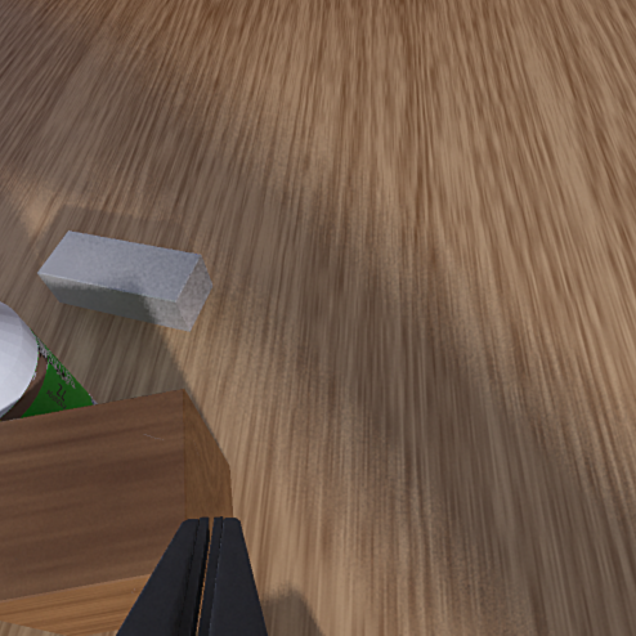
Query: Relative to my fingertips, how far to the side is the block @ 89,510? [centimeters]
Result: left: 4.3 cm
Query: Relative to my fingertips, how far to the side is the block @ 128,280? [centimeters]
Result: left: 6.1 cm
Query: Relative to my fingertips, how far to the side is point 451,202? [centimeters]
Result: right: 13.2 cm
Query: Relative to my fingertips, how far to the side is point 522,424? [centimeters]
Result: right: 13.2 cm
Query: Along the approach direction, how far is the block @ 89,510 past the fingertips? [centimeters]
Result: about 5.8 cm
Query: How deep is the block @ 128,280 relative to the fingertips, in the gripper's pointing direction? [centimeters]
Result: about 19.3 cm
